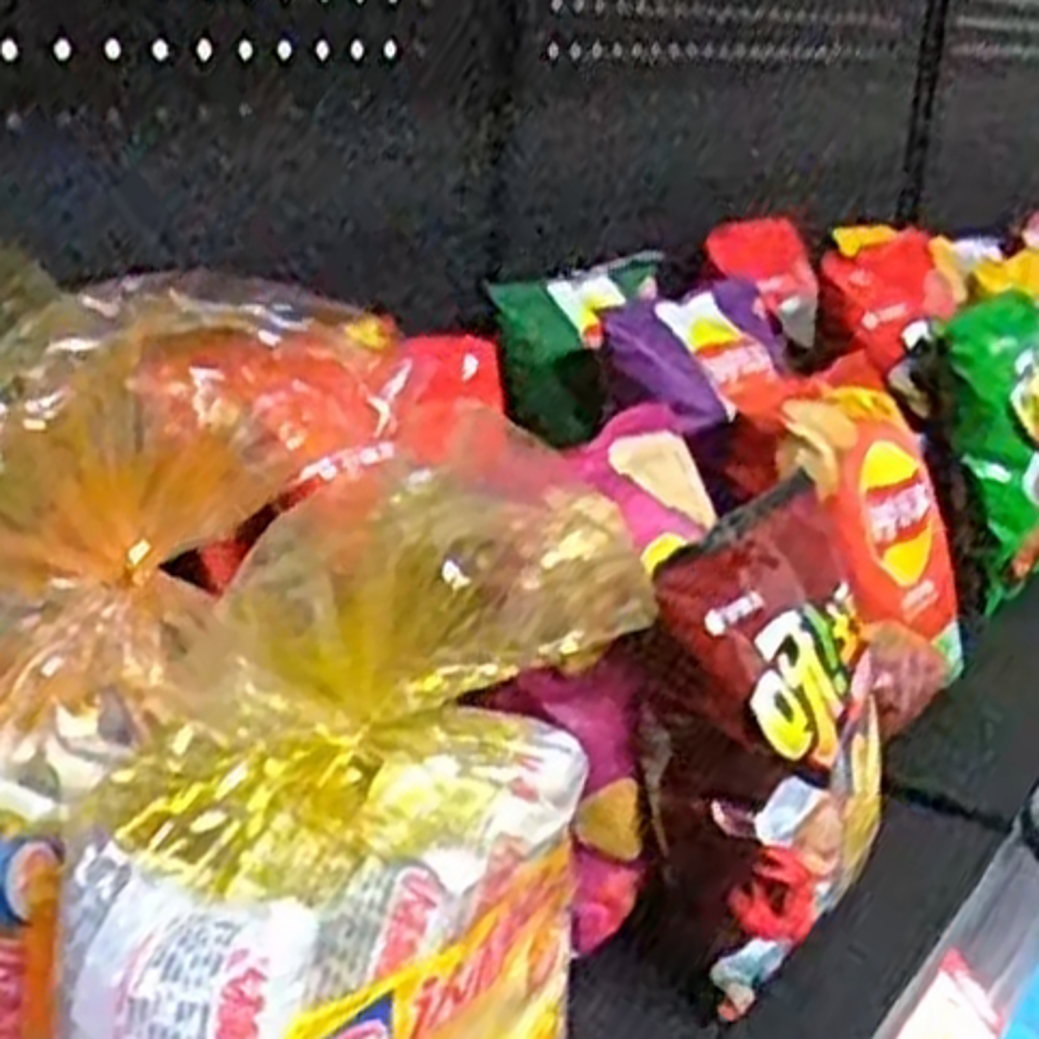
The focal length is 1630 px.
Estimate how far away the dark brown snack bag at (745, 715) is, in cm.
67.2
